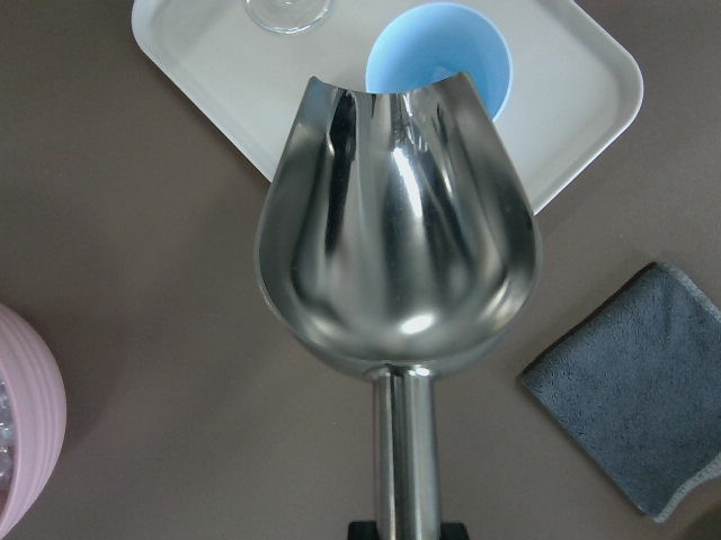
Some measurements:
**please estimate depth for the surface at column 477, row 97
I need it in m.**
Its depth is about 0.162 metres.

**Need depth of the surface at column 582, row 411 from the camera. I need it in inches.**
Close to 13.2 inches.

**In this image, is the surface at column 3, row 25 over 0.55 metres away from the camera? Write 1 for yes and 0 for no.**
0

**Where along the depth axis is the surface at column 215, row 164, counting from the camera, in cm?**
The camera is 37.5 centimetres from the surface at column 215, row 164.

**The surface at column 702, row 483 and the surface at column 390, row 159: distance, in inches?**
~12.9 inches

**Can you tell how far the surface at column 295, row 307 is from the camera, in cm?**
I'd say 16.2 centimetres.

